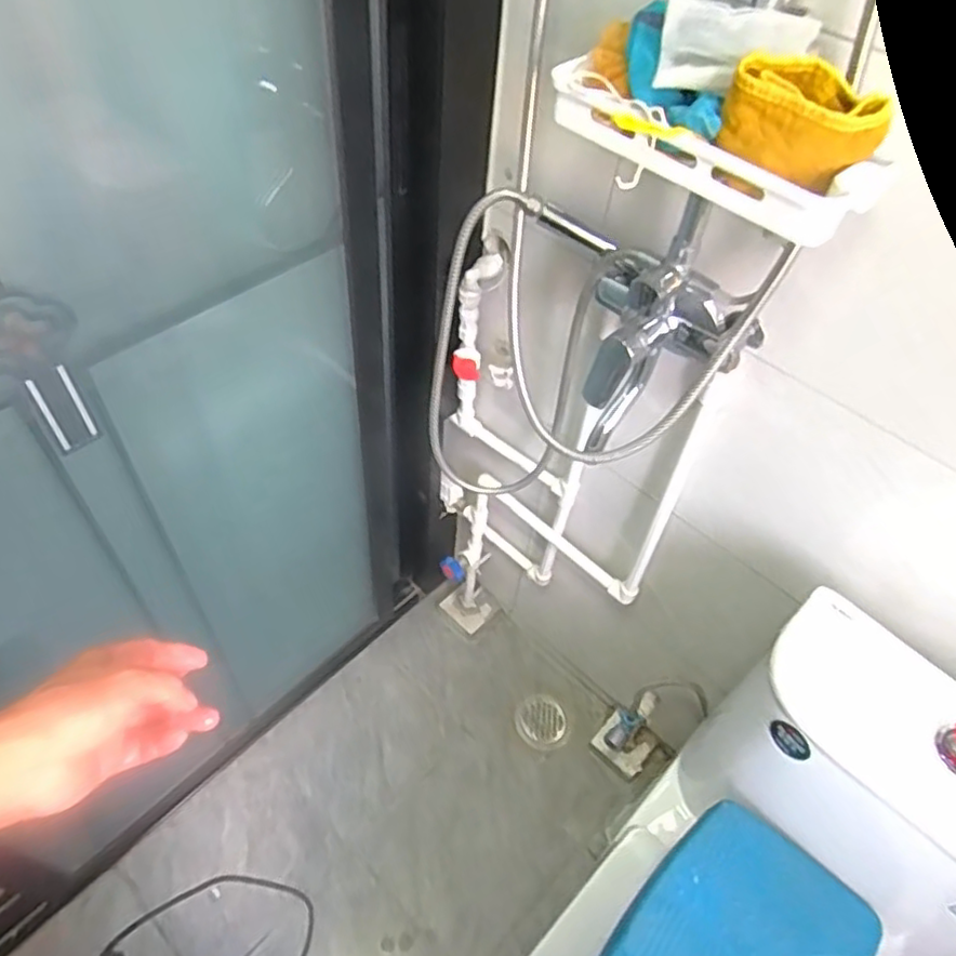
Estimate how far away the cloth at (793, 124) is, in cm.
53.9
